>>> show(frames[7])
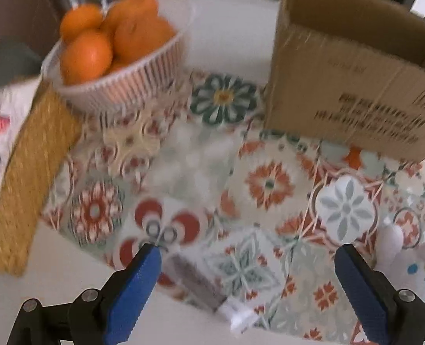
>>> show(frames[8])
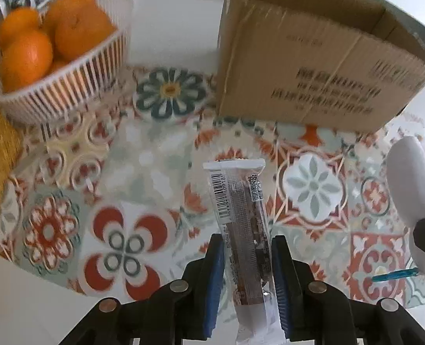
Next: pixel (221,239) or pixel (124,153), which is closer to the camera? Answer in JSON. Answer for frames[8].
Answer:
{"value": "pixel (221,239)"}
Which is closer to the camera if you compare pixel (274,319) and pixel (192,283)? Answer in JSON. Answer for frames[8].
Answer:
{"value": "pixel (192,283)"}
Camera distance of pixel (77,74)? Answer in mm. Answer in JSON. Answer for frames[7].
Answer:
{"value_mm": 240}
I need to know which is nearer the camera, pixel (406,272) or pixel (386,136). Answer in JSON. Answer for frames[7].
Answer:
{"value": "pixel (406,272)"}
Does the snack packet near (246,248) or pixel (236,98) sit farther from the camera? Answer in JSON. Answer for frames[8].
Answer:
{"value": "pixel (236,98)"}
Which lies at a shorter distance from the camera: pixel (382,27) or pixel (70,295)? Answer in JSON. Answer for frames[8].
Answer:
{"value": "pixel (70,295)"}
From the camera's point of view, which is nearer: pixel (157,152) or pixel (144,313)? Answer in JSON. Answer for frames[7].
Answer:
{"value": "pixel (144,313)"}
